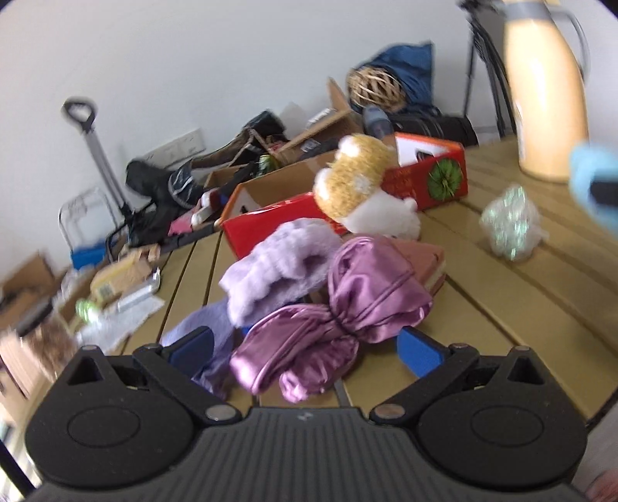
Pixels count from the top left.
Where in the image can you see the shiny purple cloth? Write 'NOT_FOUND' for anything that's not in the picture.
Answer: (340, 324)
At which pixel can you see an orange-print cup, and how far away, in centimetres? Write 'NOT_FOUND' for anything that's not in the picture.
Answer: NOT_FOUND
